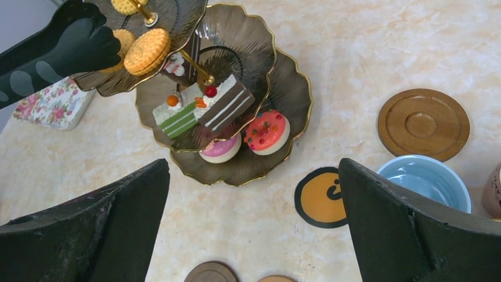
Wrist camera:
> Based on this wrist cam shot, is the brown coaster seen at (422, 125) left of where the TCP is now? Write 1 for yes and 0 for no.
0
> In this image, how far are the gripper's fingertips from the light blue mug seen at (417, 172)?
26.1 cm
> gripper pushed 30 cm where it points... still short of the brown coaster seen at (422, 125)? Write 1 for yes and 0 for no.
0
